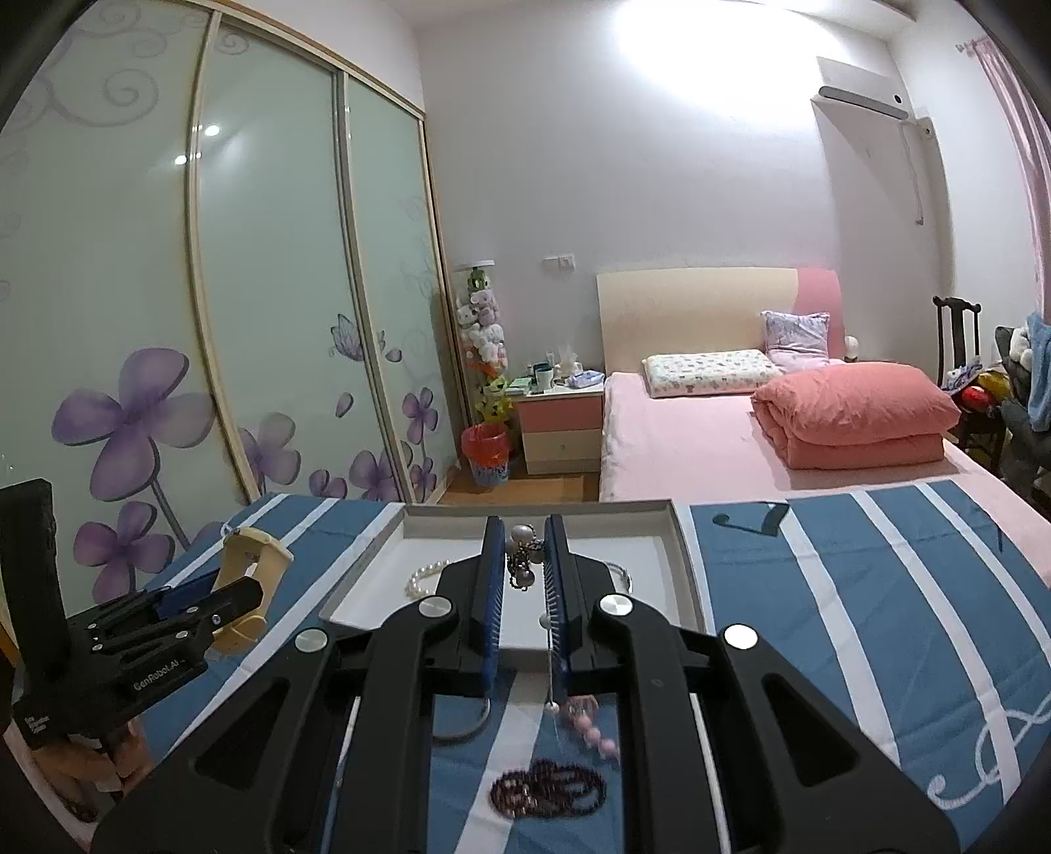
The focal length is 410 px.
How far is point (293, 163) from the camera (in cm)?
105.9
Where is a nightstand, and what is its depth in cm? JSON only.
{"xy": [559, 422], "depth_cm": 207.7}
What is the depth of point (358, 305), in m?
1.519
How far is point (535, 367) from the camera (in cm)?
224.6
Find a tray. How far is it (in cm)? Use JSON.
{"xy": [636, 535], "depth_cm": 42.3}
